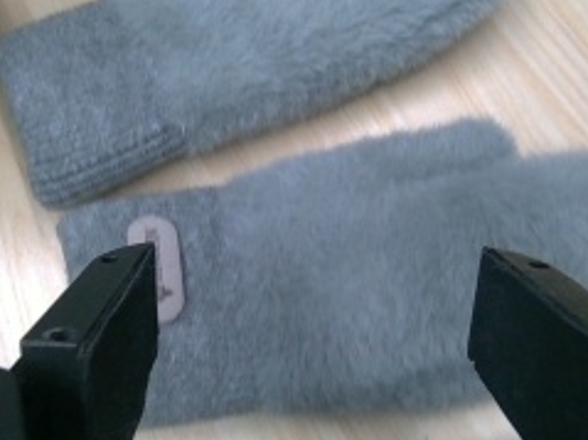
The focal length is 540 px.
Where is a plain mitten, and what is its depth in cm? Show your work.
Position in the image: (330, 247)
Edge pixels: (379, 141), (435, 406)
Apparent size = sqrt((435 - 379)^2 + (406 - 141)^2) = 271 px
Actual size: about 9.4 cm
Distance from the camera = focal length * actual size / apparent size = 540 * 9.4 / 271 = 18.7 cm
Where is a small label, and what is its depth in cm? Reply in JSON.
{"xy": [153, 229], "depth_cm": 17.5}
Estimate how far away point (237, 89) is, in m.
0.199
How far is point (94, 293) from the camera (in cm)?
8.1
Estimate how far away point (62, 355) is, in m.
0.067
